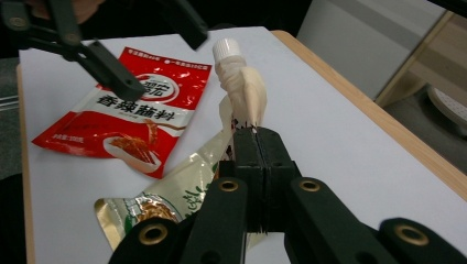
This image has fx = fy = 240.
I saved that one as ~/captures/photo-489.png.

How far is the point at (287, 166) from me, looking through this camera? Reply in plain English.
The distance from the camera to the point at (287, 166) is 0.08 m.
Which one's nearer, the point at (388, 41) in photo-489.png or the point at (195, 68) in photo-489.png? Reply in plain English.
Looking at the point at (388, 41) in photo-489.png and the point at (195, 68) in photo-489.png, the camera sits closer to the point at (195, 68) in photo-489.png.
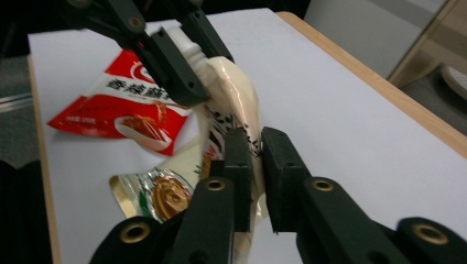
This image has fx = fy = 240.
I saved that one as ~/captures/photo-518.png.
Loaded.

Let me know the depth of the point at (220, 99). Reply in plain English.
The point at (220, 99) sits 0.11 m from the camera.
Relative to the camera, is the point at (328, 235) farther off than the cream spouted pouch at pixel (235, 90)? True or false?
False.
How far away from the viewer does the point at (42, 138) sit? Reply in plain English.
From the viewpoint of this photo, the point at (42, 138) is 0.28 m away.
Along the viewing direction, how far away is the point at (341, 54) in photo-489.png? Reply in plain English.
Looking through the camera, the point at (341, 54) in photo-489.png is about 1.48 m away.
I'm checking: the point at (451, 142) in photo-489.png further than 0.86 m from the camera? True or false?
True.
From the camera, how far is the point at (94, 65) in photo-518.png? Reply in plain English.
The point at (94, 65) in photo-518.png sits 0.38 m from the camera.
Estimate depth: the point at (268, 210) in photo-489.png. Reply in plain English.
The distance from the camera to the point at (268, 210) in photo-489.png comes out to 0.08 m.
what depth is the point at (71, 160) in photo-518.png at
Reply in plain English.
The point at (71, 160) in photo-518.png has a depth from the camera of 0.26 m.
